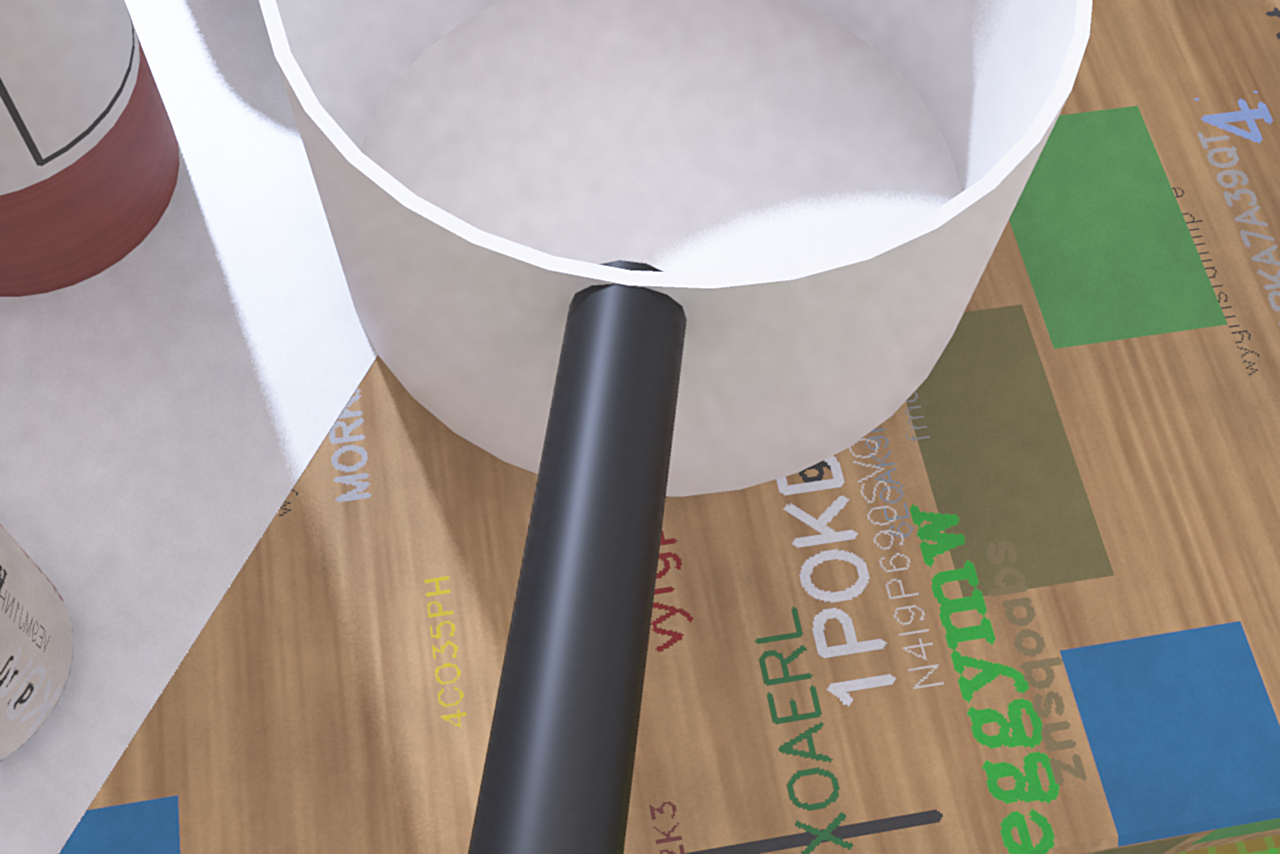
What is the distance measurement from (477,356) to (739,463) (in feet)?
0.22

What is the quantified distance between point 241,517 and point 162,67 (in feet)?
0.45

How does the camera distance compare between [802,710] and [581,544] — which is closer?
[581,544]

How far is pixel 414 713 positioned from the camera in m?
0.33

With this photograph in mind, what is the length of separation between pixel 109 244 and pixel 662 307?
17.2 cm

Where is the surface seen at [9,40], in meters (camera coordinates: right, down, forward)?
(-0.129, -0.079, 0.305)

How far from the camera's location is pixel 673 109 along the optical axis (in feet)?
1.31

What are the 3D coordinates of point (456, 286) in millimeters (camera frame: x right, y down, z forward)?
(-35, -27, 289)

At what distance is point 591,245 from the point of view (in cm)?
38.0

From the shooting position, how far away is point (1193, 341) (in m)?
0.38

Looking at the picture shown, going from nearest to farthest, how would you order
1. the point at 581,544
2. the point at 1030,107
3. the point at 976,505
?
the point at 581,544 → the point at 1030,107 → the point at 976,505

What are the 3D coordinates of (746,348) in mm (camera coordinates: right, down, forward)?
(21, -15, 290)

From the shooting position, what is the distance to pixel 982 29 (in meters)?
0.36

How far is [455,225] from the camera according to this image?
0.27m

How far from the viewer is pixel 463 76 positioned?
1.323 ft

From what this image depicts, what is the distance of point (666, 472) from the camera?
0.832 feet

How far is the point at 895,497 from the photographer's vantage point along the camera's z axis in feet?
1.16

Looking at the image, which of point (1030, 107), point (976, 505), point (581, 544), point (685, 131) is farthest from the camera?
point (685, 131)

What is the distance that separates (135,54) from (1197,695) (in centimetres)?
28.6

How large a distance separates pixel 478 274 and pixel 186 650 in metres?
0.12

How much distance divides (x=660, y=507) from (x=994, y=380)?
151 mm

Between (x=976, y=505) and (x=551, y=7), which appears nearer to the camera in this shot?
(x=976, y=505)
